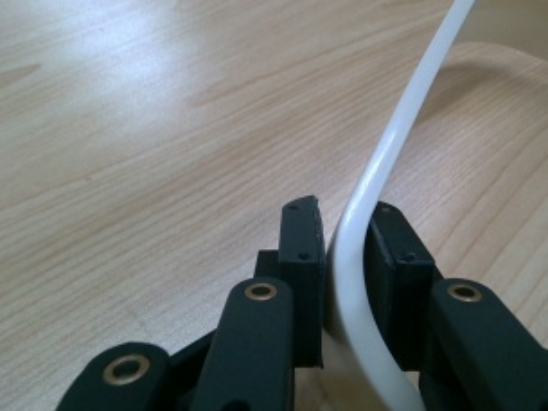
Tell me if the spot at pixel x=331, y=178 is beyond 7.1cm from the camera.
yes
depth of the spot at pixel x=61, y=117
15cm
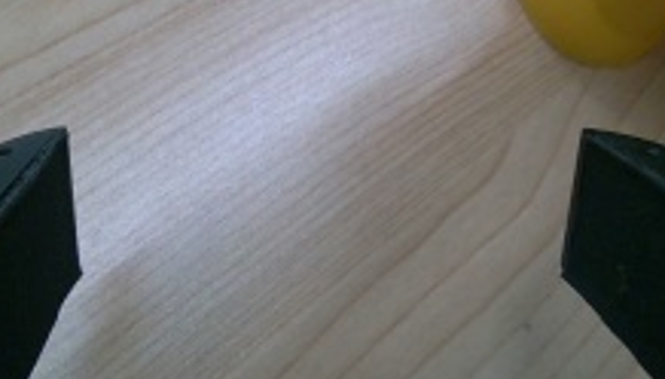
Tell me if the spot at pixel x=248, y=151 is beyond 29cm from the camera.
no
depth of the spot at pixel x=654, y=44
17cm
